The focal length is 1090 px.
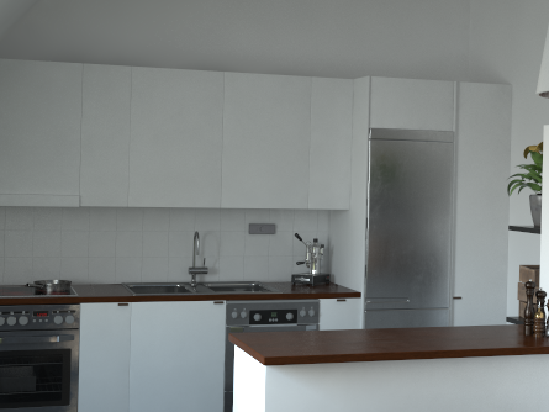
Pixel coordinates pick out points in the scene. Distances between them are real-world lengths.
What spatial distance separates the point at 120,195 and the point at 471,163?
2369 mm

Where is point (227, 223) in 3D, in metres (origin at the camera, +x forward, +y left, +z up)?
(7.84, 0.32, -0.12)

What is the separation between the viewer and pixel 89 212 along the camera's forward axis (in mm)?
7599

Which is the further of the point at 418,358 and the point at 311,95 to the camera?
the point at 311,95

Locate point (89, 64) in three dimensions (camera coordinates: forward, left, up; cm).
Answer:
(711, 116, 90)

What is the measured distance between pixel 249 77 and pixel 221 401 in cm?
213

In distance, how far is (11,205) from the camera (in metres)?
7.01

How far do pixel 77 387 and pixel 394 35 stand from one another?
11.1 feet

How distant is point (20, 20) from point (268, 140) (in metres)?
1.74

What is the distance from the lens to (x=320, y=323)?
7253 millimetres

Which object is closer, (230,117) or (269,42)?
(230,117)

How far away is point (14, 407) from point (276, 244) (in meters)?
2.13

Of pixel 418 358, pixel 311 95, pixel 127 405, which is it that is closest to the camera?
pixel 418 358

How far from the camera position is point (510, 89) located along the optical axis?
7.53 metres

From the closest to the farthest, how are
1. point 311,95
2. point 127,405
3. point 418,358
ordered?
point 418,358 < point 127,405 < point 311,95

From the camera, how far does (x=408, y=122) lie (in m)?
7.34

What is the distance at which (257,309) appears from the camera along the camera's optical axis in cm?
713

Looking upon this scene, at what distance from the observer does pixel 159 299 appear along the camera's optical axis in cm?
699

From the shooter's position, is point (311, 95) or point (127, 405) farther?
point (311, 95)

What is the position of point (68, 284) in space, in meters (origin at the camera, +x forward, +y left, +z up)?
(7.20, 1.30, -0.50)

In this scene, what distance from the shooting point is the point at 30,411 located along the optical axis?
6824 millimetres

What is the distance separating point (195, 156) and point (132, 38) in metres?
0.99

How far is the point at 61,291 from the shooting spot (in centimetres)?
710
